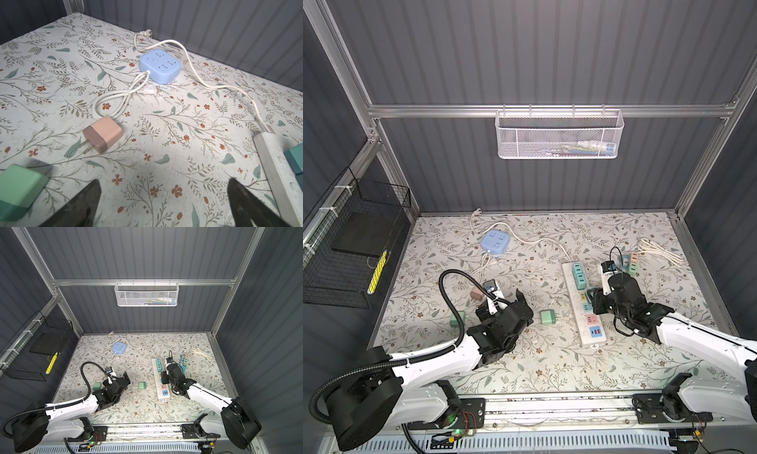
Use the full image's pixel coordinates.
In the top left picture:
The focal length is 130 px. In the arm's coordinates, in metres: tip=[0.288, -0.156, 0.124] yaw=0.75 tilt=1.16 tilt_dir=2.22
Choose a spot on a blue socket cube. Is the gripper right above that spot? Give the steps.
Blue socket cube: pixel (160, 67)
Going straight down, the gripper lands at: (144, 205)
Error right in the image ~ 0.011 m
Error up in the image ~ 0.275 m
Image right, in the arm's axes = (cos(yaw), sin(yaw)) = (cos(0.75), sin(0.75)) = (0.732, 0.682)
Image up, in the arm's axes = (-sin(yaw), cos(yaw)) = (-0.682, 0.732)
Move = error right * image right + error up * image up = 0.011 * (0.732, 0.682) + 0.275 * (-0.682, 0.732) = (-0.179, 0.209) m
Target = tip + move = (0.288, -0.156) + (-0.179, 0.209) = (0.109, 0.053) m
Distance to move = sqrt((-0.179)**2 + 0.209**2) = 0.275 m
Lined up (within 0.02 m)? 0.275 >= 0.02, so no
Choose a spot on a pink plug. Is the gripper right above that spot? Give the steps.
Pink plug: pixel (103, 135)
Going straight down, the gripper lands at: (144, 205)
Error right in the image ~ -0.074 m
Error up in the image ~ 0.081 m
Image right, in the arm's axes = (cos(yaw), sin(yaw)) = (cos(0.75), sin(0.75)) = (0.732, 0.682)
Image up, in the arm's axes = (-sin(yaw), cos(yaw)) = (-0.682, 0.732)
Move = error right * image right + error up * image up = -0.074 * (0.732, 0.682) + 0.081 * (-0.682, 0.732) = (-0.109, 0.009) m
Target = tip + move = (0.288, -0.156) + (-0.109, 0.009) = (0.179, -0.147) m
Distance to move = sqrt((-0.109)**2 + 0.009**2) = 0.109 m
Lined up (within 0.02 m)? 0.109 >= 0.02, so no
